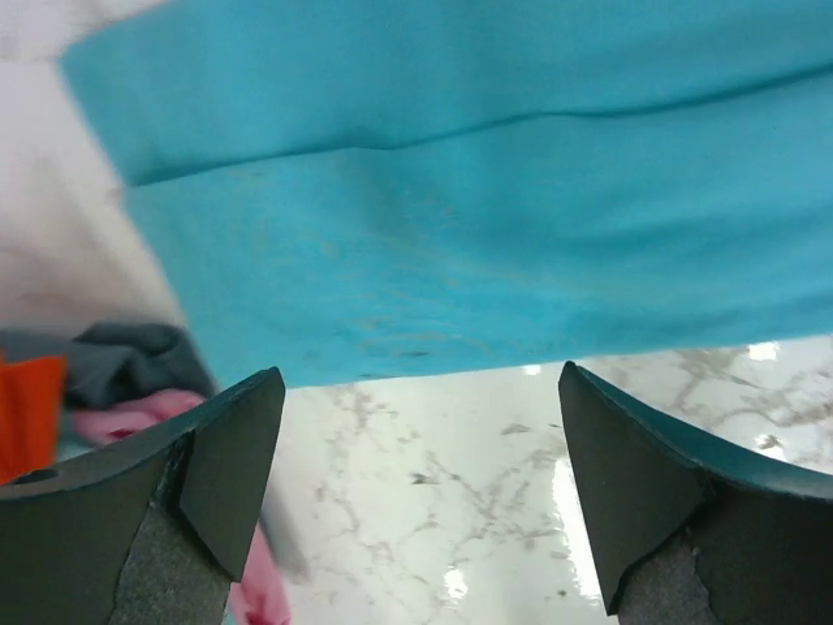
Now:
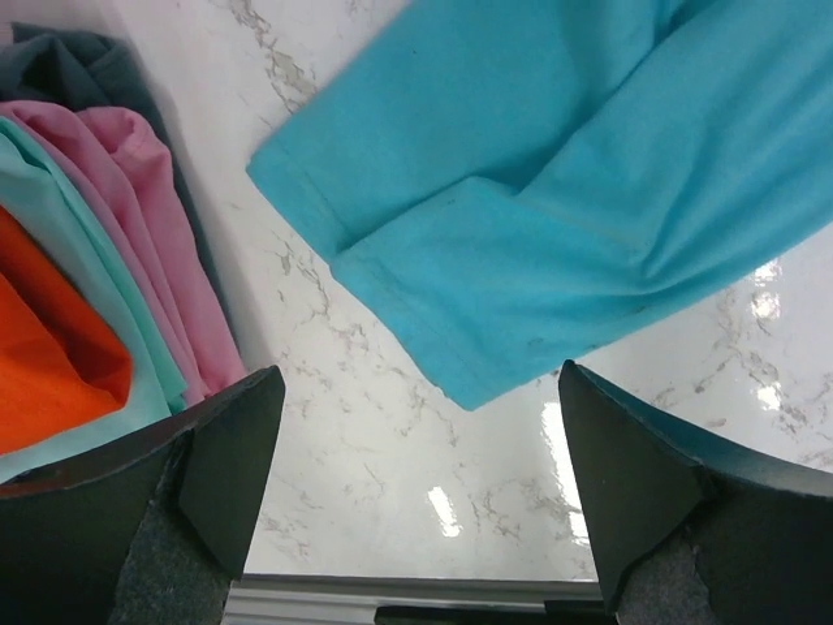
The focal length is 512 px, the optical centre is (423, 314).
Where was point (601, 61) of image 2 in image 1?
hidden
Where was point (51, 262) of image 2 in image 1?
hidden
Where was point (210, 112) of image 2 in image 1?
hidden
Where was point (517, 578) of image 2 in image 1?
out of view
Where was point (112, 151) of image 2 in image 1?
hidden
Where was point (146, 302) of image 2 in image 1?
hidden
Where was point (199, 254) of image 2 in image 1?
hidden
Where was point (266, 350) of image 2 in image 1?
[298, 552]
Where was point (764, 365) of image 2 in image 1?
hidden
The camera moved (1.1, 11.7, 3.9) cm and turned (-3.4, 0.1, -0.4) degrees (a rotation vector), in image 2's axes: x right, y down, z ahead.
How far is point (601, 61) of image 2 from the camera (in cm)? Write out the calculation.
Match in image 1: hidden, so can't triangulate
Estimated depth: about 19.4 cm
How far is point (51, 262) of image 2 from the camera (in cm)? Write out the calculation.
Match in image 1: hidden, so can't triangulate
Estimated depth: about 20.8 cm
